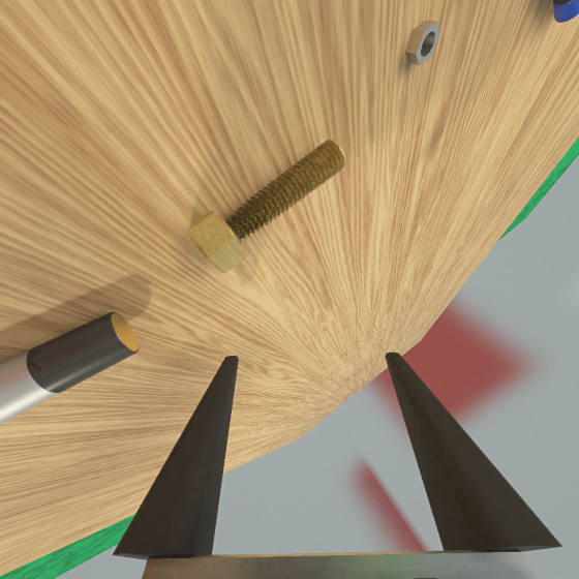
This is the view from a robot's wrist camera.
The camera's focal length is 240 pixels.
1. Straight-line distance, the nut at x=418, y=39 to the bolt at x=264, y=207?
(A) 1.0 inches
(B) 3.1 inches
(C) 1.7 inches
(B) 3.1 inches
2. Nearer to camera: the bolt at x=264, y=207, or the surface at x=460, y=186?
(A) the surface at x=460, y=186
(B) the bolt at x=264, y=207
(B) the bolt at x=264, y=207
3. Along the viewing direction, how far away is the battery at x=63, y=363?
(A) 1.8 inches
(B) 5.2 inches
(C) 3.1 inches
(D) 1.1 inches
(C) 3.1 inches
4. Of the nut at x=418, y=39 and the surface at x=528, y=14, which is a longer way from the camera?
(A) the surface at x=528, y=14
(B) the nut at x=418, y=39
(A) the surface at x=528, y=14
